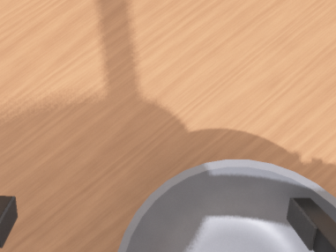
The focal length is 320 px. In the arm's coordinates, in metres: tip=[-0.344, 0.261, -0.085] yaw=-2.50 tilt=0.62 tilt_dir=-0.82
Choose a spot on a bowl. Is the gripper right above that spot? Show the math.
Bowl: at (227, 244)
Spot straight below the gripper: (151, 207)
Gap right in the image ≈ 0.032 m
Gap up in the image ≈ -0.015 m
Image right, in the arm's axes = (cos(yaw), sin(yaw)) = (cos(-2.50), sin(-2.50)) = (-0.801, -0.598)
Image up, in the arm's axes = (-sin(yaw), cos(yaw)) = (0.598, -0.801)
Move = gap right × image right + gap up × image up = 0.032 × (-0.801, -0.598) + (-0.015) × (0.598, -0.801) = (-0.035, -0.007) m
Goal = tip + move = (-0.344, 0.261) + (-0.035, -0.007) = (-0.379, 0.254) m
Distance to move = √((-0.035)² + (-0.007)²) = 0.036 m
Lined up (within 0.02 m)? 0.036 ≥ 0.02, so no
